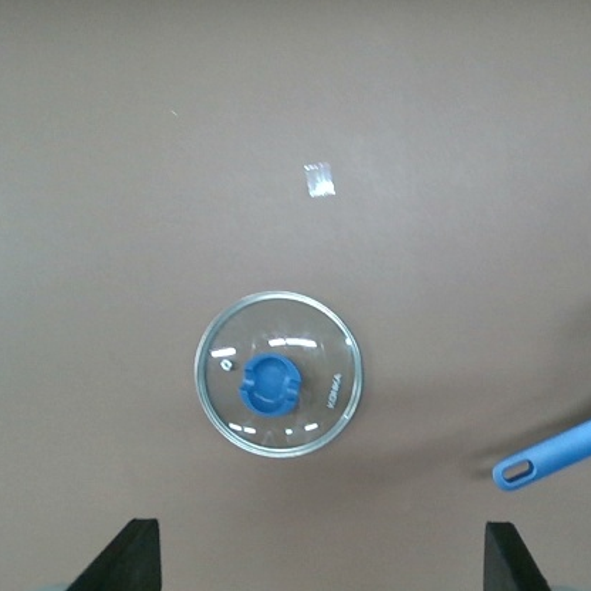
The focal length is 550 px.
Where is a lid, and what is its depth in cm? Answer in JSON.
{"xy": [279, 391], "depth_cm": 52.7}
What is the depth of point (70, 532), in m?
0.591
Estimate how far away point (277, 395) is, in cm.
52.8
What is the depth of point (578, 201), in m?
0.549
